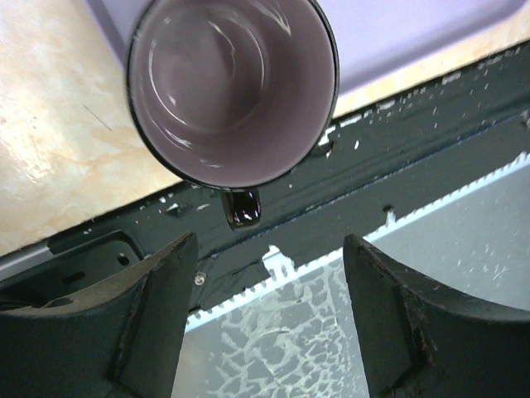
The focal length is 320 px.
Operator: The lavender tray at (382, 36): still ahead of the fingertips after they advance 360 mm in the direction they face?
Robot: no
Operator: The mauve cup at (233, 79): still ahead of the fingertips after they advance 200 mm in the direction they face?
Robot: no
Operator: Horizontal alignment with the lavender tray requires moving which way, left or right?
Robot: right
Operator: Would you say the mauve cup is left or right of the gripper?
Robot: left
